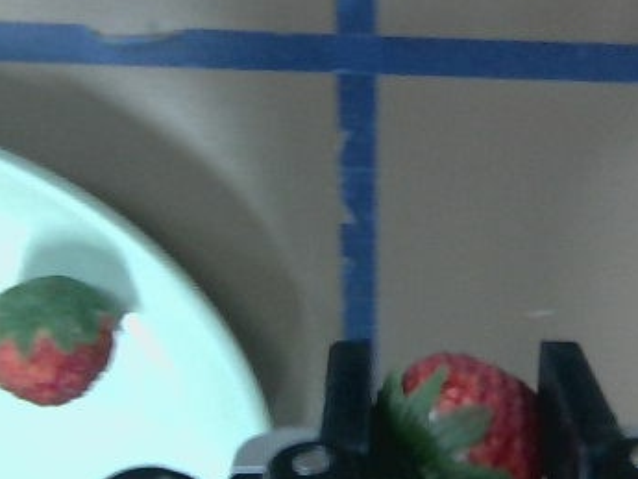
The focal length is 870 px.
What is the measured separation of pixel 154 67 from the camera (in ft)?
0.686

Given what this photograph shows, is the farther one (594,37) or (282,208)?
(282,208)

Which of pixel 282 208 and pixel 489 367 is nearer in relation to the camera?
pixel 489 367

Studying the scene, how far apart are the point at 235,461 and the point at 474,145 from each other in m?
0.118

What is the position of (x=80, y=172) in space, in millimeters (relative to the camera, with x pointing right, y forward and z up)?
(-60, 225, 17)

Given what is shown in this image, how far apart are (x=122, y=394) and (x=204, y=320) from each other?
5.0 centimetres

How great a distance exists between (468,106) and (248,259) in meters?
0.072

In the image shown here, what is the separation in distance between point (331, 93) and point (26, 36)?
0.073 m

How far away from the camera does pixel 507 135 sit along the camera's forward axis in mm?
210

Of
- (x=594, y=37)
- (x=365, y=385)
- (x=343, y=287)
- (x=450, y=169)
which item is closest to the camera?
(x=365, y=385)

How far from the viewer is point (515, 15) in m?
0.195

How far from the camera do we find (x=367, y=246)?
0.229m

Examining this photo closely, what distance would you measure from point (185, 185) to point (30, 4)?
0.056 m

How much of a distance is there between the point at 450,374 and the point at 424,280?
9.2 centimetres

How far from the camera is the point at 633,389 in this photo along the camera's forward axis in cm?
24.5

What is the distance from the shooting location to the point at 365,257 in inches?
9.08

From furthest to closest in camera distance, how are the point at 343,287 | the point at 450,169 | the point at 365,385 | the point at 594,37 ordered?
1. the point at 343,287
2. the point at 450,169
3. the point at 594,37
4. the point at 365,385

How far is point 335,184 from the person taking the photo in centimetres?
22.1

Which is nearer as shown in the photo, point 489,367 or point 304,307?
point 489,367

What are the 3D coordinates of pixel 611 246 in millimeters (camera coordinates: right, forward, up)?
(77, 223, -2)

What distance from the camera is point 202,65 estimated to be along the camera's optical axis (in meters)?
0.208

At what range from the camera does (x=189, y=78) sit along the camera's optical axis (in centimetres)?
21.0

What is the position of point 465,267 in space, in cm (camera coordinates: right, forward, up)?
(3.9, 22.9, -0.7)
